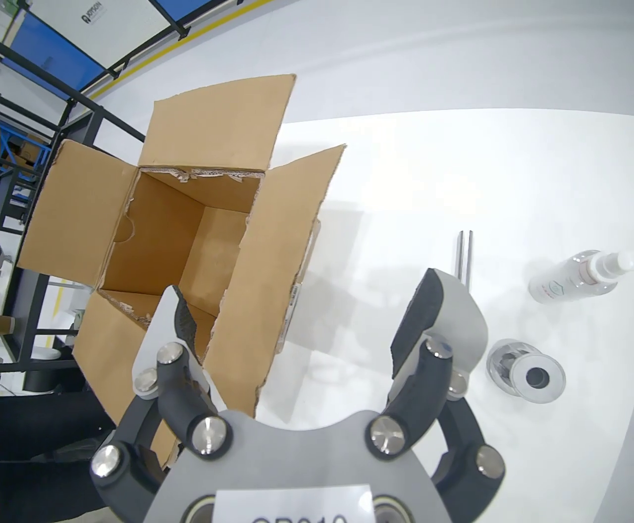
depth from camera for the white table at pixel x=446, y=163
13.4 inches
Which one is less deep in the scene, the polished metal spool at pixel x=527, y=376 or the point at x=248, y=16?
the polished metal spool at pixel x=527, y=376
How far apart, point to point, are the white spray bottle at pixel x=569, y=279 and the cardboard box at pixel x=218, y=124?
16.7 inches
Find the depth of the cardboard box at pixel x=218, y=124.
12.5 inches
Which one is less deep in the scene, the white spray bottle at pixel x=569, y=279 or the point at x=173, y=108?
the white spray bottle at pixel x=569, y=279
I need to know which of the point at x=308, y=87 and the thin steel rod at pixel x=465, y=258 is farther from the camera.
the point at x=308, y=87
